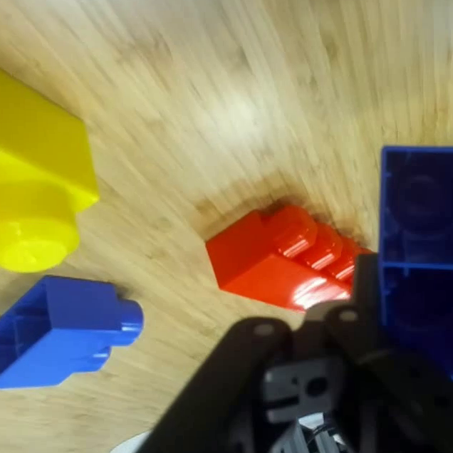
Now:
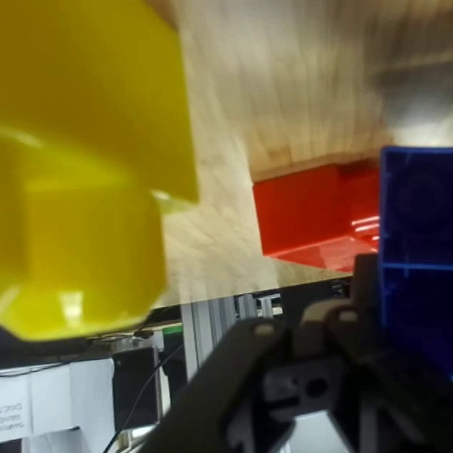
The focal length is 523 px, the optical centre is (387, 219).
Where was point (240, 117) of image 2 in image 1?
[156, 178]
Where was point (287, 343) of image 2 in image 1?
on the gripper
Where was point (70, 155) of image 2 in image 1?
[6, 160]
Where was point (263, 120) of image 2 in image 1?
[173, 177]
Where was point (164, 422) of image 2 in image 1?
on the gripper
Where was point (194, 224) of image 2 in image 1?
[188, 302]
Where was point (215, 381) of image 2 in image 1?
on the gripper
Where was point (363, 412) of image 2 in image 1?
on the gripper
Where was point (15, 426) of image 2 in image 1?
out of view
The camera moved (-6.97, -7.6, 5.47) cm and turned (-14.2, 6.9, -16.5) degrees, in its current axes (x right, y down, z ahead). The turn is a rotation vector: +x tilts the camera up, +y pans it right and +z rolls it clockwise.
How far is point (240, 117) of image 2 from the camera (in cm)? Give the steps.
In image 1: (156, 178)
Lens distortion: small
Corrected for the turn = (156, 178) rotated by (14.2, -6.9, 16.5) degrees = (101, -48)
Shift in y = -48 - 117 = -165 px
Pixels from centre = -48 - 219 = -267 px
Depth = (focal length × move down - pixels from centre × move ahead) / shift = (523 × (-7.6) - (-267) × 5.47) / (-165) = (-3974.8 - (-1460.49)) / (-165) = -2514.31 / (-165) = 15.2 cm
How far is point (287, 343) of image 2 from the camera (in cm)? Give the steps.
In image 1: it moves with the camera, so can't triangulate
Depth ≈ 11.2 cm
